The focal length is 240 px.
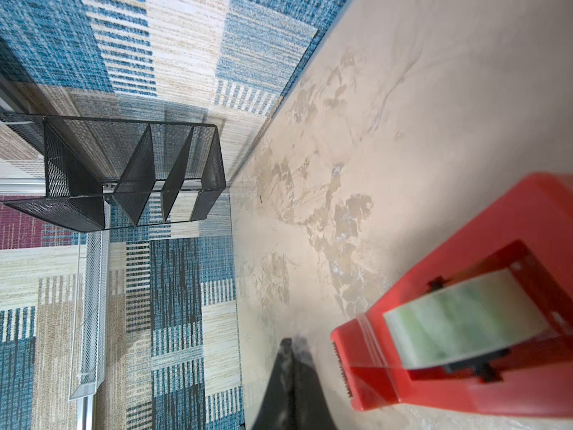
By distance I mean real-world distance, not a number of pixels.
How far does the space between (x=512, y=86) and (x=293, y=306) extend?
0.342 metres

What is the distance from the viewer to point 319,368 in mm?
316

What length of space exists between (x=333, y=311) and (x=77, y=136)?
0.579 meters

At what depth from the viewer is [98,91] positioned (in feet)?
1.280

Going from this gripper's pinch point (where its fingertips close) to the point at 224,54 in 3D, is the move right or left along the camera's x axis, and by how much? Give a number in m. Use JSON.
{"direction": "left", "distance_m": 0.090}

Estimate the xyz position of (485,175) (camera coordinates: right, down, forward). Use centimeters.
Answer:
(11.6, -2.2, 13.7)

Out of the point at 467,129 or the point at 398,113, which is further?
the point at 398,113

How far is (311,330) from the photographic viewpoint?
1.091 feet

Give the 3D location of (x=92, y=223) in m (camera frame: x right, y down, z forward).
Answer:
(-0.446, 0.017, 0.567)

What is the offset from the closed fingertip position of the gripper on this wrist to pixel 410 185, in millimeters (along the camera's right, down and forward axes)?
(92, -71, 87)

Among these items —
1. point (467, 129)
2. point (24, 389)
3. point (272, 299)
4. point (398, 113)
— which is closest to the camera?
point (467, 129)

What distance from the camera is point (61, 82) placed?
363mm

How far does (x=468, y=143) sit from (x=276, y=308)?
1.281 ft

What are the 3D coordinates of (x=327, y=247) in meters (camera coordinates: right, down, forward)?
(0.050, 0.036, 0.288)

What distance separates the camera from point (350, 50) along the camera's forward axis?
0.238 meters

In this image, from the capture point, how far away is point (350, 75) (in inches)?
9.42

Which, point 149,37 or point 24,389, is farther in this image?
point 24,389

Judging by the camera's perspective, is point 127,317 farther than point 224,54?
Yes

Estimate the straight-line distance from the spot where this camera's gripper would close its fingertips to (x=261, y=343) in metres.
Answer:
0.508

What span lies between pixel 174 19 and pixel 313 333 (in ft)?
1.330

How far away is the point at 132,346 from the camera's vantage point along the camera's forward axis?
716mm

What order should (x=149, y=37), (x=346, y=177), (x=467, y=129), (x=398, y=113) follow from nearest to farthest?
(x=467, y=129)
(x=398, y=113)
(x=346, y=177)
(x=149, y=37)

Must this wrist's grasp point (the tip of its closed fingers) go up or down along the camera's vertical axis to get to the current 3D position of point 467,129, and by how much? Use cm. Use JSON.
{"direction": "up", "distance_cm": 9.9}

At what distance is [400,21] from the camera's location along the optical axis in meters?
0.184

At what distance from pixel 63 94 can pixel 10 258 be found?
530mm

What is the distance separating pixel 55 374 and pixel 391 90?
94.5cm

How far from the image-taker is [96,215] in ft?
1.882
